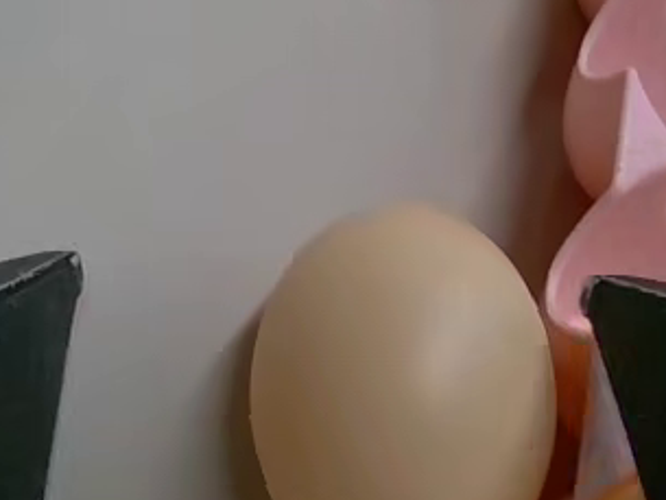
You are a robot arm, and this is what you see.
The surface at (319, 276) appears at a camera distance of 10.8 centimetres.
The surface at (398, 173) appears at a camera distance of 15.0 centimetres.
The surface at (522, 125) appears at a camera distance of 17.0 centimetres.
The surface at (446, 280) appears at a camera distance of 10.8 centimetres.
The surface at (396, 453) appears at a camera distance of 9.8 centimetres.
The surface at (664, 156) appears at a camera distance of 13.0 centimetres.
